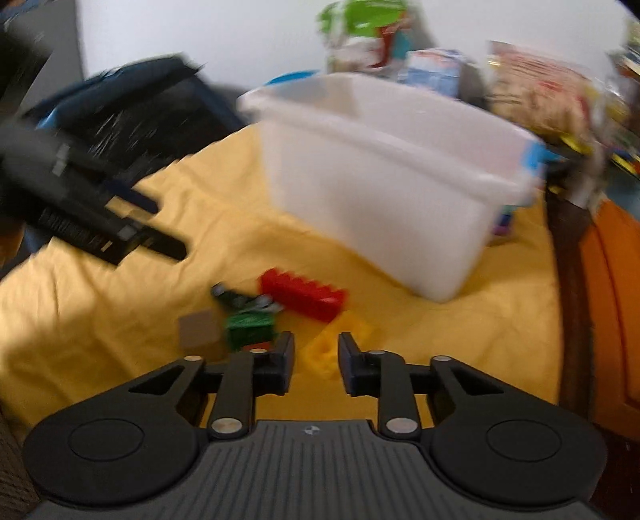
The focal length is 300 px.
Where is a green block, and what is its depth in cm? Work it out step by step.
Position in the image: (245, 327)
Endpoints: (226, 334), (274, 323)
Apparent span = √((274 - 226)² + (334 - 323)²) = 49 px
True span ≈ 3.5 cm
Distance = focal length × true span / apparent span = 300 × 3.5 / 49 = 21.4 cm
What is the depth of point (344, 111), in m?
0.356
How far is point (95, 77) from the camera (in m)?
0.726
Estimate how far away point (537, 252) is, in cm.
29.0
